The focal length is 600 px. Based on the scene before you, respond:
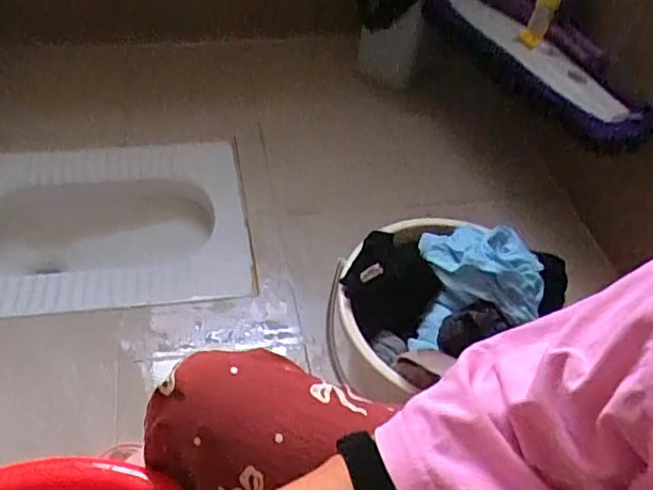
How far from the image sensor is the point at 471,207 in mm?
1269

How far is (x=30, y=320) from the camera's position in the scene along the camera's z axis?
37.45 inches

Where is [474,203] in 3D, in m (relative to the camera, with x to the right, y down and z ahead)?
(0.303, -0.086, 1.264)

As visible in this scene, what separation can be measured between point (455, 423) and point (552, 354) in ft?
0.21

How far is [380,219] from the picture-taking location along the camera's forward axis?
1.24m

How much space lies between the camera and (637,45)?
3.190 ft

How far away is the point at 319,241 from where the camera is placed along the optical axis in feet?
3.85

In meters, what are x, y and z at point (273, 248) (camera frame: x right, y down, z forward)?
(-0.099, 0.006, 1.109)

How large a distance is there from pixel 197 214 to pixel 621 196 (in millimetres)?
768

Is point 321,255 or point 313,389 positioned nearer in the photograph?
point 313,389

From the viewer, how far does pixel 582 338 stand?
317 mm

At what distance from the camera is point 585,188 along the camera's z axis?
40.45 inches

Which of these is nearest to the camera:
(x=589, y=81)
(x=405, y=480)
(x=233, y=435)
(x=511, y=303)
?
(x=405, y=480)

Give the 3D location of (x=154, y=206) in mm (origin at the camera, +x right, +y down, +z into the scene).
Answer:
(-343, -76, 1161)

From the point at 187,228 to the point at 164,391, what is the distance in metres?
0.80

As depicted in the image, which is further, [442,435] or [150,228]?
[150,228]

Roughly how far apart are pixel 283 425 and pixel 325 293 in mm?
646

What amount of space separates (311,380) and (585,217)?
806 mm

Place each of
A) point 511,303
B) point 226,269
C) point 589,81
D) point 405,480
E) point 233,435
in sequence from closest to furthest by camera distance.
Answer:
1. point 405,480
2. point 233,435
3. point 511,303
4. point 589,81
5. point 226,269

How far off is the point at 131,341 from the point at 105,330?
0.05 metres

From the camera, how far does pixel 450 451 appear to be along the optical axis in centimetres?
32.9

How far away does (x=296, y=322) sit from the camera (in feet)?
3.19

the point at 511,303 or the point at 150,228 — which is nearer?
the point at 511,303
